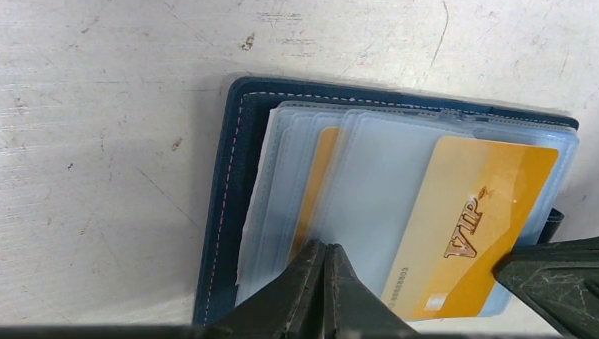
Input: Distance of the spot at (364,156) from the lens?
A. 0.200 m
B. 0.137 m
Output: B.
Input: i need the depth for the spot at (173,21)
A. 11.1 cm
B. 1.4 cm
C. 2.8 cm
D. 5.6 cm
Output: A.
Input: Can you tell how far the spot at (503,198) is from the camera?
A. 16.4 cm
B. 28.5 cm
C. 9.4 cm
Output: A.
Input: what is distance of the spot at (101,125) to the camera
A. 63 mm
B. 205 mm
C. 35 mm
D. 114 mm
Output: D.
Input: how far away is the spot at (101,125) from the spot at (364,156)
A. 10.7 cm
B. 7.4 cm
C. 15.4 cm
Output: B.
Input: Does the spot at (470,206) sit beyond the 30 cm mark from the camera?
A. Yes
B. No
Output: B.
